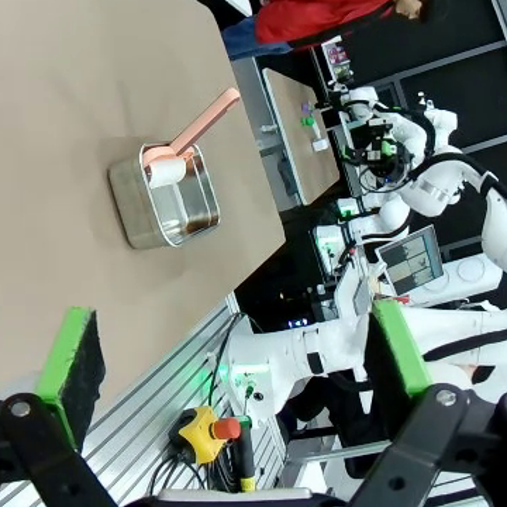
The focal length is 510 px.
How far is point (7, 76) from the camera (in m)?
0.474
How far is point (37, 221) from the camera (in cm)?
46.0
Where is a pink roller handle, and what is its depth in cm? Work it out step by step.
Location: (214, 113)
Edges: (174, 150), (237, 90)
Size in the image = sqrt((237 - 174)^2 + (150 - 90)^2) = 87 px
Real size ≈ 10.7 cm
Depth = focal length * real size / size in the image = 510 * 10.7 / 87 = 62.7 cm
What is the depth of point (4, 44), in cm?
48.0
